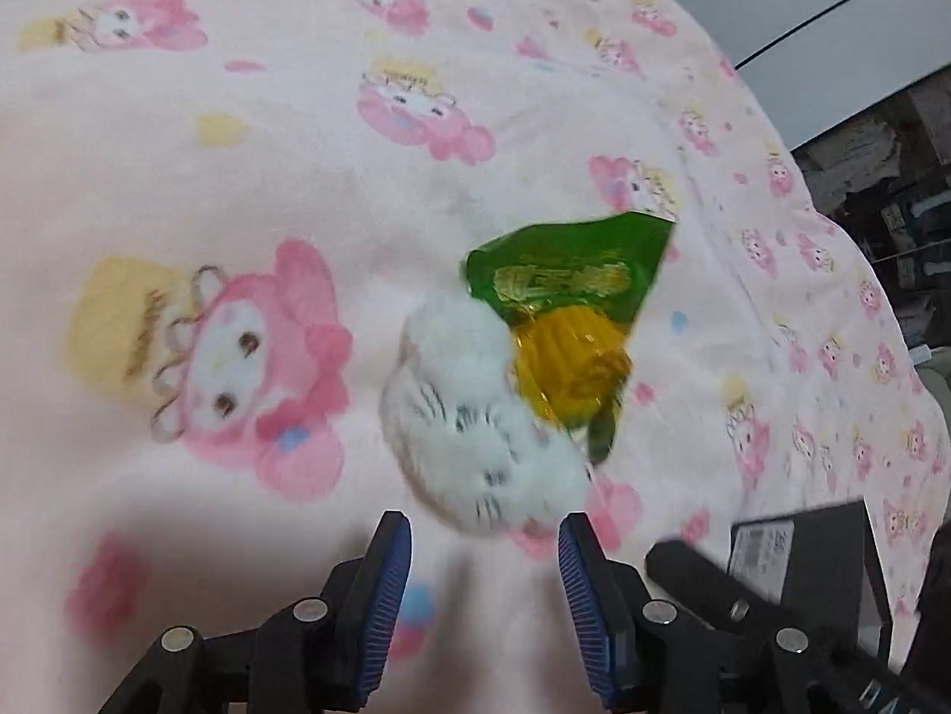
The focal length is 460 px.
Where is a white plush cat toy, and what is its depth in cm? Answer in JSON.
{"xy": [475, 429], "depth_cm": 15.7}
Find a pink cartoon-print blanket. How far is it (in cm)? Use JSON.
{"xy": [184, 145], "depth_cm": 11.1}
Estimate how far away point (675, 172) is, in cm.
33.2
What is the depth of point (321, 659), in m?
0.07
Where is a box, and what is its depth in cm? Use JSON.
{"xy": [811, 556], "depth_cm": 24.1}
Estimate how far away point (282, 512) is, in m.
0.13
